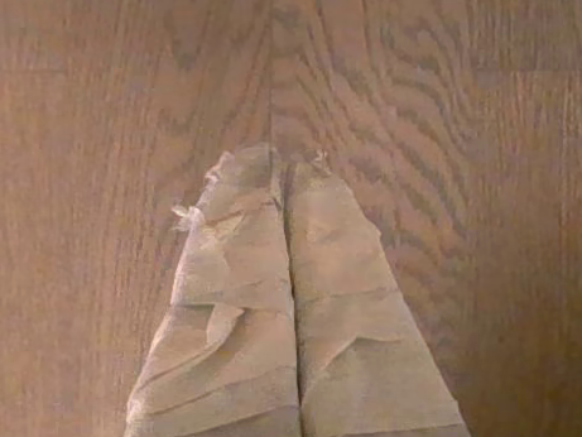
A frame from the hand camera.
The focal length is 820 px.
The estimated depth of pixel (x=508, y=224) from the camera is 59 centimetres.
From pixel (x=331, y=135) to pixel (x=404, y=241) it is 9 centimetres.
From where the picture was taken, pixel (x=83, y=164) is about 56 centimetres away.
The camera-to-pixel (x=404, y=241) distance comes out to 58 centimetres.
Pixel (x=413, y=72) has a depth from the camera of 56 centimetres.
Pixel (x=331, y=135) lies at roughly 57 centimetres from the camera.
